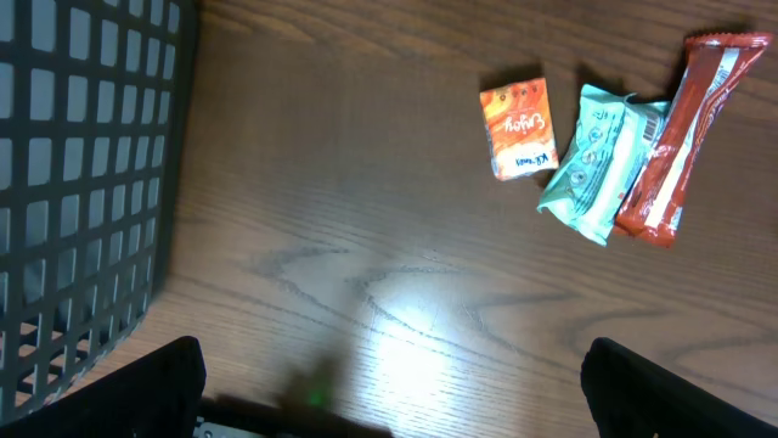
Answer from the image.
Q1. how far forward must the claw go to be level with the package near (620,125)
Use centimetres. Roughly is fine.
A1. 25 cm in the pointing direction.

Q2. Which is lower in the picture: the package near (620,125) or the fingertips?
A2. In the picture, the fingertips appear lower than the package near (620,125).

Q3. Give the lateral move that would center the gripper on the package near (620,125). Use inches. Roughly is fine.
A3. 7 in to the right to line up with the package near (620,125).

